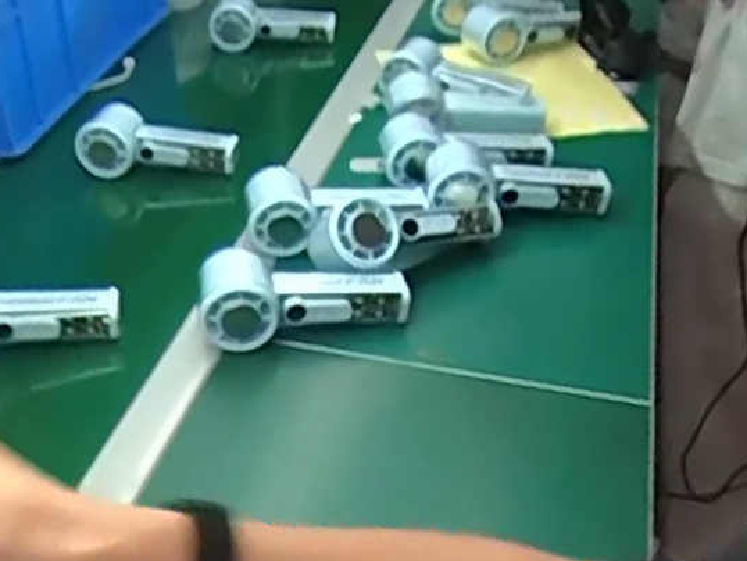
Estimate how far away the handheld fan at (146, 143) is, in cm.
94.3
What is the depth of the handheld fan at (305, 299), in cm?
70.2
